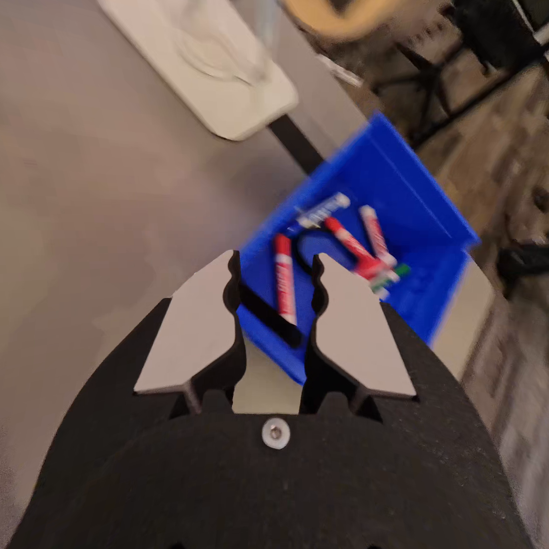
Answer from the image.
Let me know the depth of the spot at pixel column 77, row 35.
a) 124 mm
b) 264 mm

b

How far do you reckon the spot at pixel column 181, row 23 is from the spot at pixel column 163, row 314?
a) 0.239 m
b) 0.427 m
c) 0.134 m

b

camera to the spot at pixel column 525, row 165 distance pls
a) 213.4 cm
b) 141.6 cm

a

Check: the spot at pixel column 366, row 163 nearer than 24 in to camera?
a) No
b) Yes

b

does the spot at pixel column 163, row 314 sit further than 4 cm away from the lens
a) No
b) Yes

b

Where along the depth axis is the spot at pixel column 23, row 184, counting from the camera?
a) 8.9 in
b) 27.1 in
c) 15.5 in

a

